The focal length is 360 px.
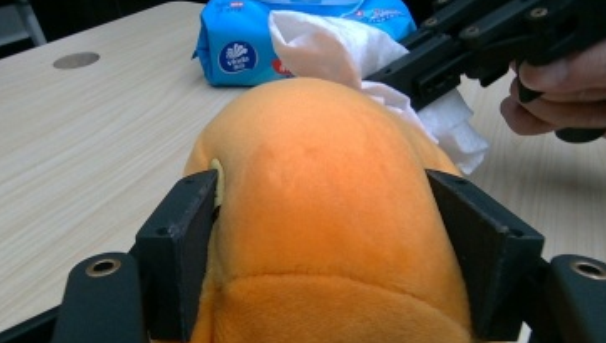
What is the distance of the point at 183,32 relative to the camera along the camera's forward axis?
1.557ft

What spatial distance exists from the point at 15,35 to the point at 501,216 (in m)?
2.24

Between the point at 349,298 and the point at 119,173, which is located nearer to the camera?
the point at 349,298

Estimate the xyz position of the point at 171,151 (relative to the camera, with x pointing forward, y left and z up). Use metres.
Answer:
(0.269, 0.099, 0.015)

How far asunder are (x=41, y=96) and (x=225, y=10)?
0.20 meters

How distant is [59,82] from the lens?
36.1cm

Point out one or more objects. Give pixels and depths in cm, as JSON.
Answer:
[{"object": "orange plush toy", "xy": [335, 223], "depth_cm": 7.7}]

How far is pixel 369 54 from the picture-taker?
0.14 m

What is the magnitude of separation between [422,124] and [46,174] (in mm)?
250

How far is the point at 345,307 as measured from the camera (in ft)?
0.23

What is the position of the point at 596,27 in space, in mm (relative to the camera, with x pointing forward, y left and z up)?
(143, -112, 55)

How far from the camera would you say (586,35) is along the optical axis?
0.468 feet

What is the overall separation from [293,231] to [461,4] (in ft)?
0.48

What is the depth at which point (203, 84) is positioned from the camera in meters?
0.36

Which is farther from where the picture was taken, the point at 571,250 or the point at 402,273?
the point at 571,250

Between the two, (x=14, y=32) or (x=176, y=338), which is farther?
(x=14, y=32)

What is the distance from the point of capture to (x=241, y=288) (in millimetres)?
74

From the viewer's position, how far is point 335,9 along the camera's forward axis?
1.059 feet
